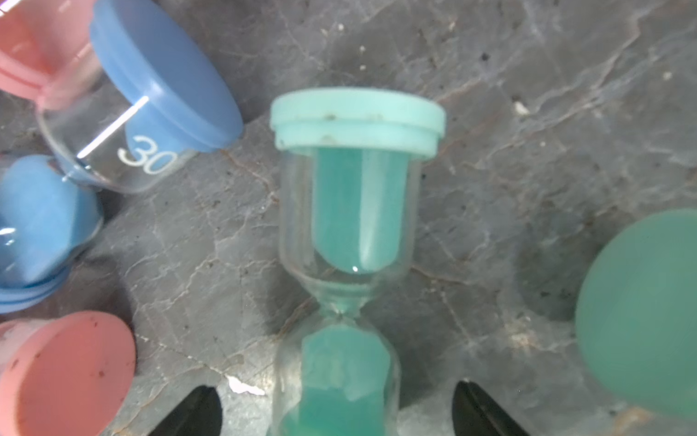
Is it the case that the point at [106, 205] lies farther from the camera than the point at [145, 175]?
yes
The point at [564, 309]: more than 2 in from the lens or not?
yes
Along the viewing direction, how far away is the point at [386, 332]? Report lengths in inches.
4.3 in
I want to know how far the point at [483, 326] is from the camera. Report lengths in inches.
4.1 in
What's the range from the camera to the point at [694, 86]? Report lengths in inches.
3.5 in
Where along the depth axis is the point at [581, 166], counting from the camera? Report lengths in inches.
3.7 in
